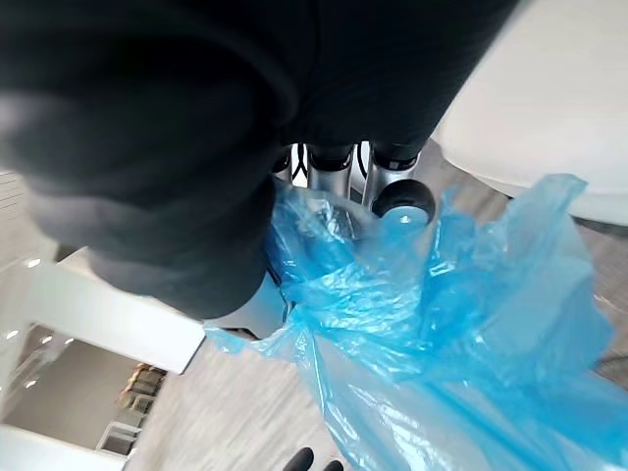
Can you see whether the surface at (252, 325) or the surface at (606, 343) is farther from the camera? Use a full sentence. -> Between the surface at (252, 325) and the surface at (606, 343), the one lying at greater depth is the surface at (606, 343).
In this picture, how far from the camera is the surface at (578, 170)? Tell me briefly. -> The depth of the surface at (578, 170) is 0.369 metres.
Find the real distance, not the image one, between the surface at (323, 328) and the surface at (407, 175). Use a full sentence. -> The distance separating the surface at (323, 328) and the surface at (407, 175) is roughly 0.070 metres.
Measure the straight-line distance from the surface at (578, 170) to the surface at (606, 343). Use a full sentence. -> Measured point to point, the surface at (578, 170) and the surface at (606, 343) are 0.331 metres apart.
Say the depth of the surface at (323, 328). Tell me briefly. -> The surface at (323, 328) sits 0.126 metres from the camera.
